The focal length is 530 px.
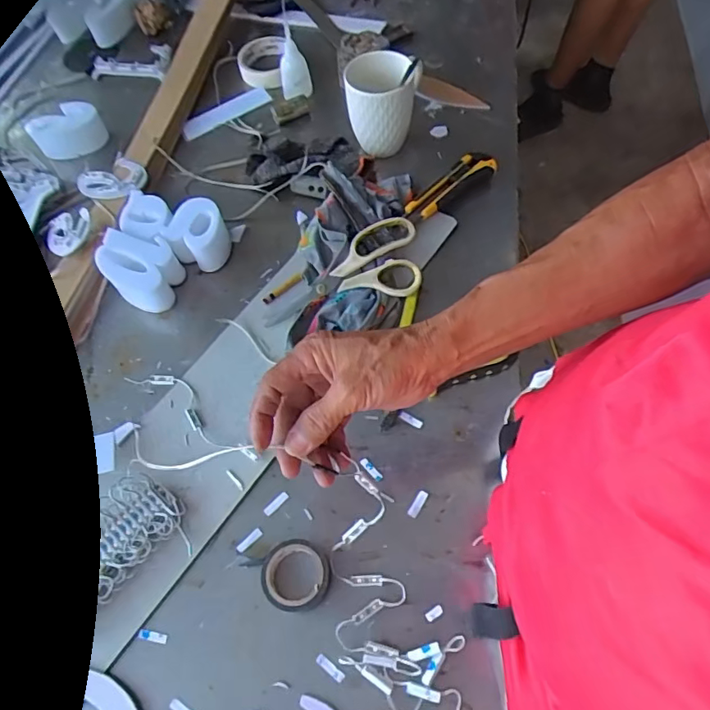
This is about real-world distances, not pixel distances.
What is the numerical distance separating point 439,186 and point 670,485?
18.88 inches

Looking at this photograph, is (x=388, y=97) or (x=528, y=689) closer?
(x=528, y=689)

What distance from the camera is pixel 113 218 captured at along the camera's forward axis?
0.659 meters

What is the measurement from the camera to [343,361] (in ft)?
1.209

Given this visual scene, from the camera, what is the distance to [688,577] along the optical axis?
0.222m

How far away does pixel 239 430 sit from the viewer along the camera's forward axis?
52.6cm

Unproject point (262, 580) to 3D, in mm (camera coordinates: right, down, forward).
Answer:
(-78, 189, 447)

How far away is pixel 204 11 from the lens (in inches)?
34.05

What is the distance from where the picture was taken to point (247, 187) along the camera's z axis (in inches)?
27.05

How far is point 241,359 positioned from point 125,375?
126 mm

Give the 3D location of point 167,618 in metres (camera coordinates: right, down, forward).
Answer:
(-0.159, 0.224, 0.451)

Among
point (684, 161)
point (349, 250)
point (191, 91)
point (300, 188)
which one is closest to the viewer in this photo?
point (684, 161)

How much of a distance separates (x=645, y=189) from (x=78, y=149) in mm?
708

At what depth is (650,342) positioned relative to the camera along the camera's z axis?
29.7cm

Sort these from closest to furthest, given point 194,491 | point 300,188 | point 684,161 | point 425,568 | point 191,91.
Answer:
1. point 684,161
2. point 425,568
3. point 194,491
4. point 300,188
5. point 191,91

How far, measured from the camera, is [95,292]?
61.7 centimetres

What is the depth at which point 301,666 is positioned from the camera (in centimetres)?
42.6

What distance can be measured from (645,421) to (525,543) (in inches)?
4.09

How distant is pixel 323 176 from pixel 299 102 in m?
0.185

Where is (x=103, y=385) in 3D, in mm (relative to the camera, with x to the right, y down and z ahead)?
(-269, 33, 569)

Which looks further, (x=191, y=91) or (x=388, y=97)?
(x=191, y=91)

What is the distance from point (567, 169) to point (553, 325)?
163.1cm

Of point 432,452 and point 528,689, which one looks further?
point 432,452
